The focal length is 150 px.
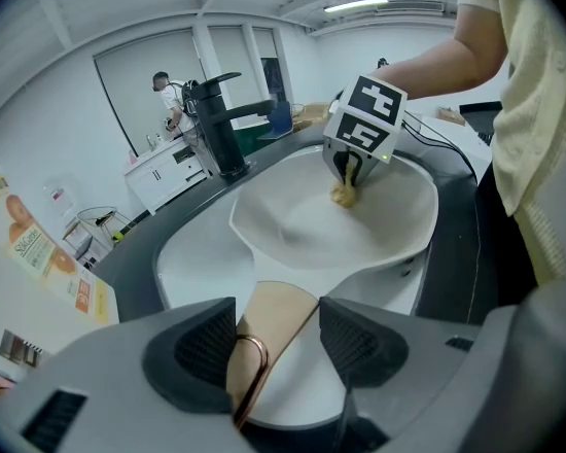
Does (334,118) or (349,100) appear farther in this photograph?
(334,118)

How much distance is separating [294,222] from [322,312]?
0.748 ft

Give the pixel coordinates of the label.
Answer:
(41, 256)

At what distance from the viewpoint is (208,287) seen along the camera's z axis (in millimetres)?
164

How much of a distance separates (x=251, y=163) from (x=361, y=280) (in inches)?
12.44

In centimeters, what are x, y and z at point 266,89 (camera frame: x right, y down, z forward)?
(-32.7, -288.2, 259.8)

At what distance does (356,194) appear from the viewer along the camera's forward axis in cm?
30.6

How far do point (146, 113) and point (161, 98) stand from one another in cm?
33.1

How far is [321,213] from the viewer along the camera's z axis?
1.026ft

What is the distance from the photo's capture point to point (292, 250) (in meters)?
0.259

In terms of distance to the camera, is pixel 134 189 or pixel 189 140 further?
pixel 189 140

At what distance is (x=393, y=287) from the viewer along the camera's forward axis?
0.121 meters

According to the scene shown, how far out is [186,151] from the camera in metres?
1.783

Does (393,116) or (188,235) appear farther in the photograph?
(188,235)

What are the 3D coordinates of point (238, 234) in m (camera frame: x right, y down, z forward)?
(-0.055, 0.010, 0.185)

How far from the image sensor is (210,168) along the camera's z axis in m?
2.116

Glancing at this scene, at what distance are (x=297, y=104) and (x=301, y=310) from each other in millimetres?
4313

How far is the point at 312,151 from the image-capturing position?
0.339 meters
